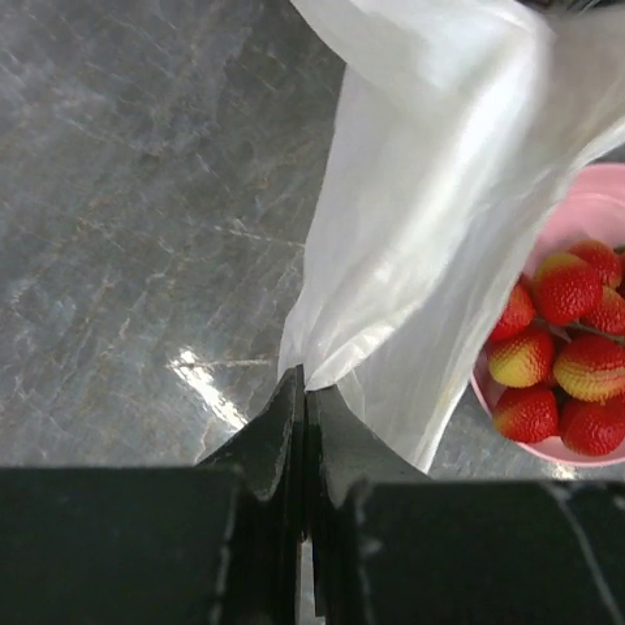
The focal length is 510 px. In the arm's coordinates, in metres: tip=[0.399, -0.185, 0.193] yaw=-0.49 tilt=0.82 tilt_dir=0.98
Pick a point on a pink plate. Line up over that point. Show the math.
Pink plate: at (616, 205)
Where the gripper would land: (279, 325)
Gap right in the picture ~ 0.227 m
Gap up in the picture ~ 0.079 m
Picture right, in the arm's axes = (cos(yaw), sin(yaw)) = (cos(-0.49), sin(-0.49)) = (0.882, -0.471)
Picture up, in the arm's axes = (-sin(yaw), cos(yaw)) = (0.471, 0.882)
Move = gap right * picture right + gap up * picture up = 0.227 * (0.882, -0.471) + 0.079 * (0.471, 0.882) = (0.237, -0.037) m
New position = tip + move = (0.399, -0.185) + (0.237, -0.037) = (0.636, -0.222) m
Distance to move = sqrt(0.237**2 + (-0.037)**2) = 0.240 m
Lined up before the move (within 0.02 m)? 0.240 >= 0.02, so no
